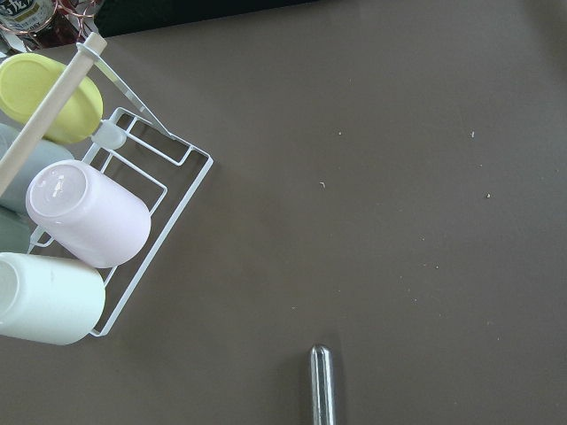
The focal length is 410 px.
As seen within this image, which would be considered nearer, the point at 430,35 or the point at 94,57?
the point at 94,57

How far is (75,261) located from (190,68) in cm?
27.2

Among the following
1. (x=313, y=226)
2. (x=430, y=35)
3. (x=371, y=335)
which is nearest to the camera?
(x=371, y=335)

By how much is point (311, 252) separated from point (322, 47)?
24.8 centimetres

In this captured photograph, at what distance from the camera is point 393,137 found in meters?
0.47

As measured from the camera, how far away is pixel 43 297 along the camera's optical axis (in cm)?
30.6

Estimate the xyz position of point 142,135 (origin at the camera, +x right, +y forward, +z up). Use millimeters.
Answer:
(-168, 488, 95)

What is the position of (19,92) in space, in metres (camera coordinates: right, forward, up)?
(-0.213, 0.330, 0.099)

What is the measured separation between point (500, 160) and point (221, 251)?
0.32 metres

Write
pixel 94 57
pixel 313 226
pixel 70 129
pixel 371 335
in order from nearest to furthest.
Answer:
pixel 94 57 → pixel 70 129 → pixel 371 335 → pixel 313 226

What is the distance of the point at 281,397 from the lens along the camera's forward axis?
41.7 centimetres

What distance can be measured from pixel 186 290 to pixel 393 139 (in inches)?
11.20

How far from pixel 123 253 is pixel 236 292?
0.436 ft

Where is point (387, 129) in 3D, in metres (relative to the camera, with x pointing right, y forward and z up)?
(0.117, 0.467, 0.097)

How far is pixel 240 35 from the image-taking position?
1.661 feet

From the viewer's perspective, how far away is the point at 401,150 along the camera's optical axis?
18.15 inches

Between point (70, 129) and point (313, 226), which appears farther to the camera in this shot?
point (313, 226)

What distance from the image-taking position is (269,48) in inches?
19.67

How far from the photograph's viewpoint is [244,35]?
506mm

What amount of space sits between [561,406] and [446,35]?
415 millimetres

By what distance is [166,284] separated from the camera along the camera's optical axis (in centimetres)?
45.0

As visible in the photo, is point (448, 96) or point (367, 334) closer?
point (367, 334)

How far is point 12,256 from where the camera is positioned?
0.992 feet
